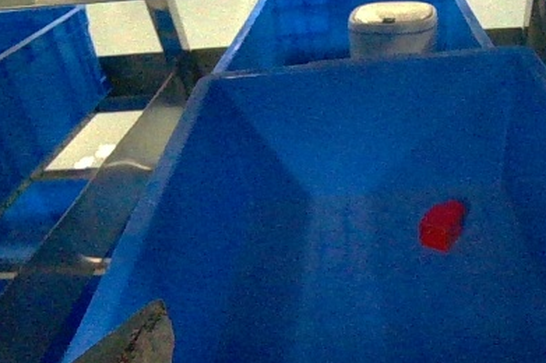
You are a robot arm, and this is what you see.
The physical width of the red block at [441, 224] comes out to 5 centimetres.
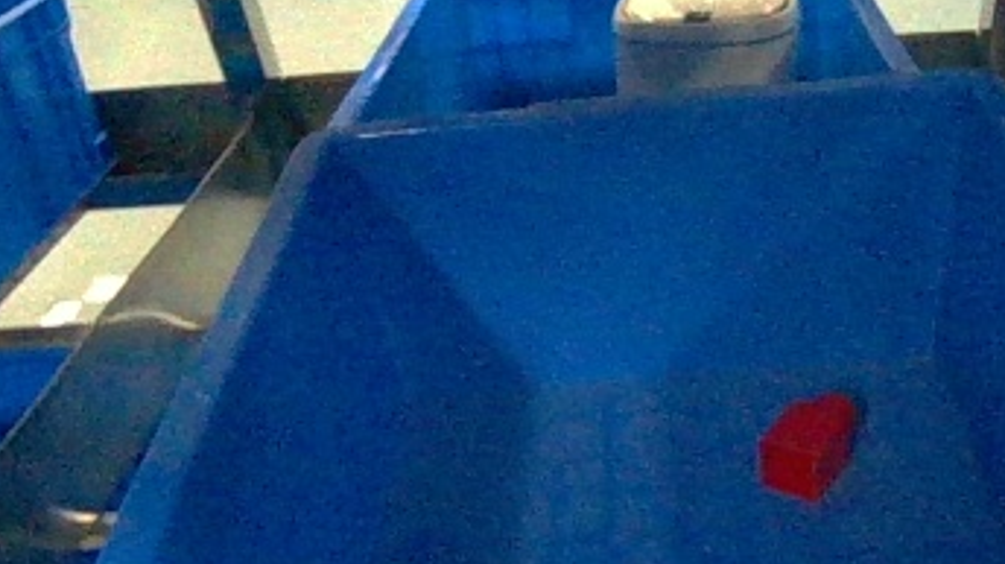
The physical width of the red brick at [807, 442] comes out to 4 centimetres.
